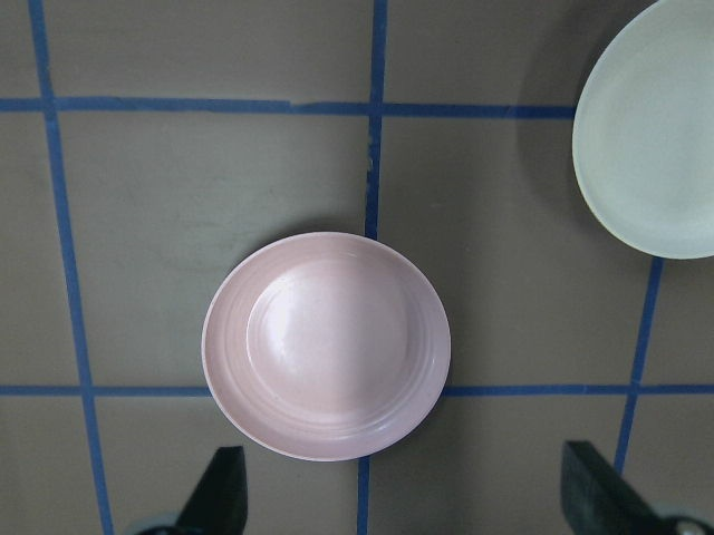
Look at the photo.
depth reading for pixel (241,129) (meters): 0.391
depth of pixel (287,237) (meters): 0.418
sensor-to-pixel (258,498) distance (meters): 0.495
